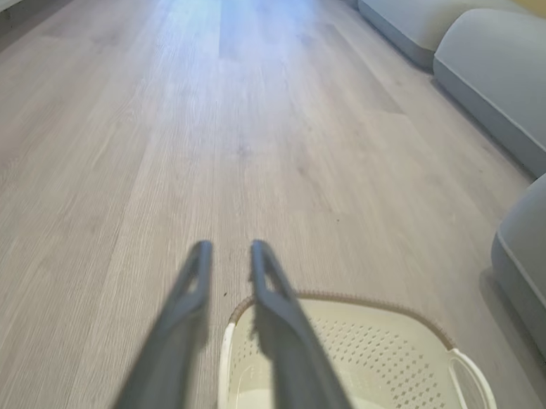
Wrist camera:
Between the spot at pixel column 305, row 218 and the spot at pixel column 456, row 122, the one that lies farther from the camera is the spot at pixel column 456, row 122.
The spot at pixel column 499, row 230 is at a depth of 29 inches.
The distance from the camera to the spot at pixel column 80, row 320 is 21 inches.
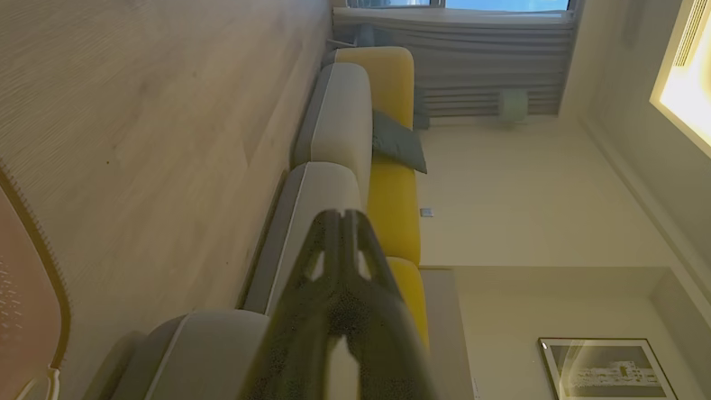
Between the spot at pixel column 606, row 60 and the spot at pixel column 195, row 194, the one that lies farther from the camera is the spot at pixel column 606, row 60.
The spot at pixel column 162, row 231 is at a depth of 39 inches.
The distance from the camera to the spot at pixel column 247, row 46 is 61 inches.
